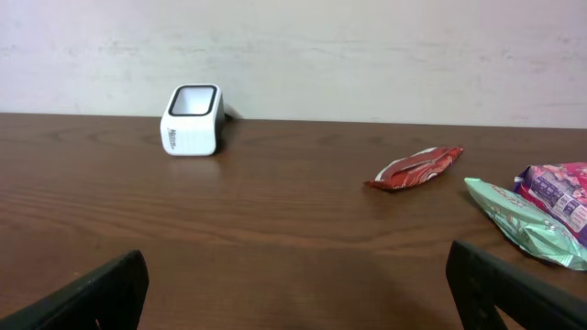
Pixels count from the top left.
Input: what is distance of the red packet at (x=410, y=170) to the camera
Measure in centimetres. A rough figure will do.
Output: 40 cm
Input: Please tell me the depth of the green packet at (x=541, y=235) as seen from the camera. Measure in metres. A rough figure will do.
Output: 0.27 m
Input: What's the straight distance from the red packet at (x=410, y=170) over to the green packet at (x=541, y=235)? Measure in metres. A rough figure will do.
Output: 0.16 m
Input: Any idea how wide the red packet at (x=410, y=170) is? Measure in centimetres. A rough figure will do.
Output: 4 cm
